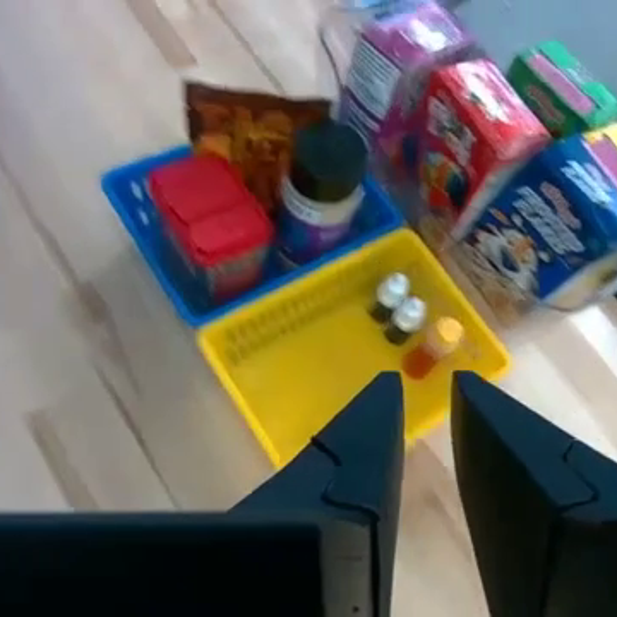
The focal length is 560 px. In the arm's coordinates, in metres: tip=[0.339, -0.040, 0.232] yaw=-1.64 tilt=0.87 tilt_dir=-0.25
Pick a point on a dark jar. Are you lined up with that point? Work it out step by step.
Dark jar: at (324, 168)
Spot straight below the gripper: (317, 534)
Offset right in the image ≈ -0.018 m
Offset up in the image ≈ 0.168 m
Image right, in the arm's axes = (cos(yaw), sin(yaw)) = (cos(-1.64), sin(-1.64)) = (-0.069, -0.998)
Image up, in the arm's axes = (-sin(yaw), cos(yaw)) = (0.998, -0.069)
Move = offset right * image right + offset up * image up = -0.018 * (-0.069, -0.998) + 0.168 * (0.998, -0.069) = (0.169, 0.006) m
Target = tip + move = (0.339, -0.040) + (0.169, 0.006) = (0.508, -0.034) m
Distance to move = sqrt(0.169^2 + 0.006^2) = 0.169 m
Lined up (within 0.02 m)? 0.169 >= 0.02, so no
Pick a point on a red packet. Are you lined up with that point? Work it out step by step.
Red packet: at (211, 213)
Spot straight below the gripper: (317, 534)
Offset right in the image ≈ -0.074 m
Offset up in the image ≈ 0.149 m
Image right, in the arm's axes = (cos(yaw), sin(yaw)) = (cos(-1.64), sin(-1.64)) = (-0.069, -0.998)
Image up, in the arm's axes = (-sin(yaw), cos(yaw)) = (0.998, -0.069)
Move = offset right * image right + offset up * image up = -0.074 * (-0.069, -0.998) + 0.149 * (0.998, -0.069) = (0.154, 0.064) m
Target = tip + move = (0.339, -0.040) + (0.154, 0.064) = (0.493, 0.024) m
Distance to move = sqrt(0.154^2 + 0.064^2) = 0.167 m
Lined up (within 0.02 m)? 0.167 >= 0.02, so no
